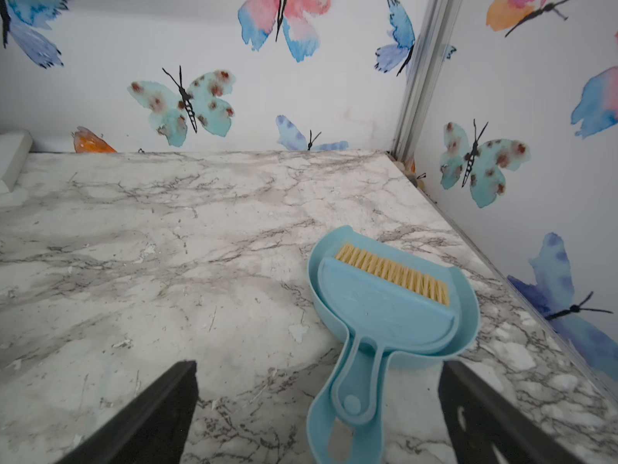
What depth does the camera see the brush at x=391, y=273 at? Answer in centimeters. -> about 23.4 centimetres
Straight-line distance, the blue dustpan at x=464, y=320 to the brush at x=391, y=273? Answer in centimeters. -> about 6.4 centimetres
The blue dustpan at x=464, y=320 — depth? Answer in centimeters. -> about 20.2 centimetres
